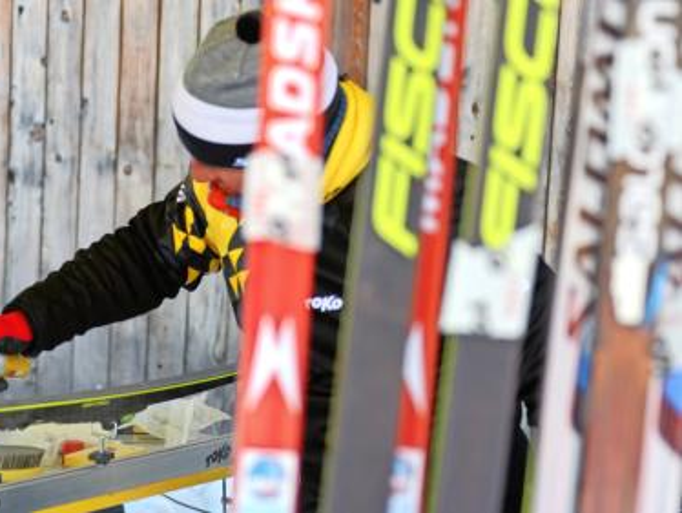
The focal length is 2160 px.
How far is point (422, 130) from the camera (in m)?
2.275
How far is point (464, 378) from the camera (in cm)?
230.2
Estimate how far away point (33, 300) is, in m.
3.425
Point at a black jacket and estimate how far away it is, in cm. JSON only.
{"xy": [219, 247], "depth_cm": 334.0}
